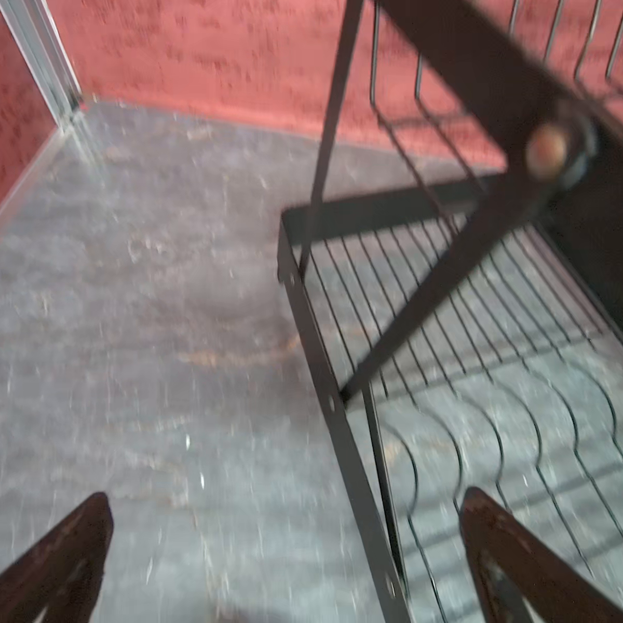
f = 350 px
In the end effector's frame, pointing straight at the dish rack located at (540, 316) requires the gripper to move down.
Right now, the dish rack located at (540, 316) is 35.2 centimeters from the gripper tips.
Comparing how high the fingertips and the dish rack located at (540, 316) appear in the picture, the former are lower.
